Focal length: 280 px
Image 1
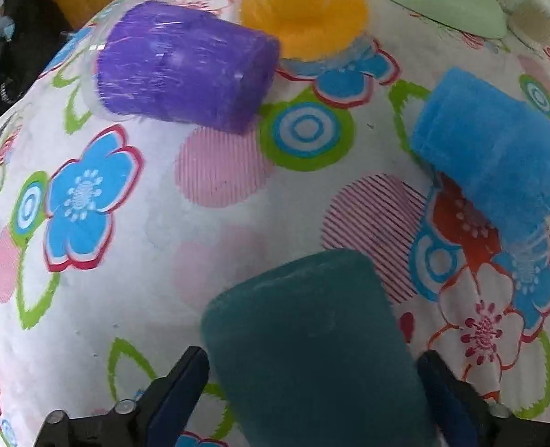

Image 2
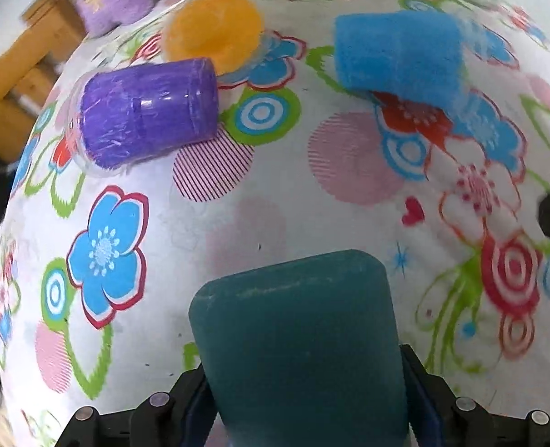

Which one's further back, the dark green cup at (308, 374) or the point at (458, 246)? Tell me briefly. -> I think the point at (458, 246).
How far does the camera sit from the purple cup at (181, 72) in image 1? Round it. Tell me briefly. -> Looks like 10 centimeters.
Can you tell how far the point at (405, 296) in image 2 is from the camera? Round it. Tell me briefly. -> Approximately 13 centimeters.
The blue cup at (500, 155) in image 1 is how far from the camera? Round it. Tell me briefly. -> That's 8 centimeters.
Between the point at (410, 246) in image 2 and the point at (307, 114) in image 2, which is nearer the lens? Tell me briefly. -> It's the point at (410, 246) in image 2.
